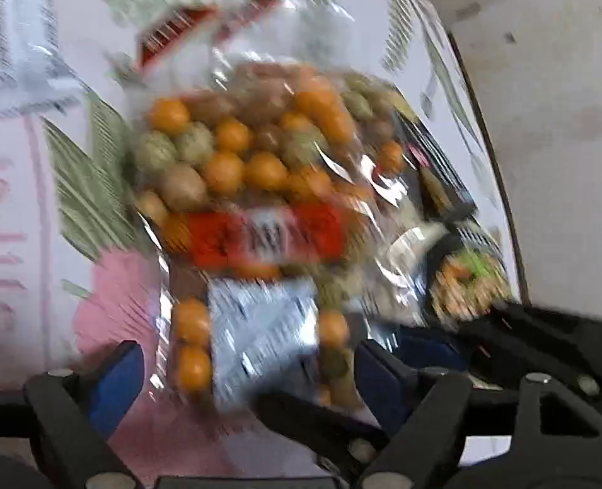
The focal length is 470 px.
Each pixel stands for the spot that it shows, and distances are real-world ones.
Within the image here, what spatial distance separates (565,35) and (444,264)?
5.008ft

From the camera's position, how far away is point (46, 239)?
151 mm

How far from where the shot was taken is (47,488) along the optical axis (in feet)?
0.177

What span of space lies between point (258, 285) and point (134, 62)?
4.71 inches

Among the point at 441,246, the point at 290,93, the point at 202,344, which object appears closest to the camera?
the point at 202,344

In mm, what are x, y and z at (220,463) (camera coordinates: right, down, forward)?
(-30, 88, 174)

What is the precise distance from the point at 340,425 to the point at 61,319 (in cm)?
10.1

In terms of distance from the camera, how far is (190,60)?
221 mm

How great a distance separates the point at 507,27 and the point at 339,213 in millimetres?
1673

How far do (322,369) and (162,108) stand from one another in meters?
0.114

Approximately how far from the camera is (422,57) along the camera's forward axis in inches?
16.57

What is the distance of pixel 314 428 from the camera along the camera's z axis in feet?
0.463

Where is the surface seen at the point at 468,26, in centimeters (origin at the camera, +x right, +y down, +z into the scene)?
(65.1, -81.5, 157.2)

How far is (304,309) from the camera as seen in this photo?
17.0cm

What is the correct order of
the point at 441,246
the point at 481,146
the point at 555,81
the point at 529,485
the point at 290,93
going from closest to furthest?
the point at 529,485
the point at 290,93
the point at 441,246
the point at 481,146
the point at 555,81

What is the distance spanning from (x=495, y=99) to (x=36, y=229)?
1.660 metres

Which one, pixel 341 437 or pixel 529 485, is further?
pixel 341 437

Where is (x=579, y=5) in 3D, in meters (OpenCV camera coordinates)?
(0.985, -0.805, 1.260)

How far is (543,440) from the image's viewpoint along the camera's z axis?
0.223 feet

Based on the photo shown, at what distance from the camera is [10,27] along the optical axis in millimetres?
137

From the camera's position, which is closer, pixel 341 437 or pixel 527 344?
pixel 341 437

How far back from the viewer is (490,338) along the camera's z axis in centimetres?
17.4
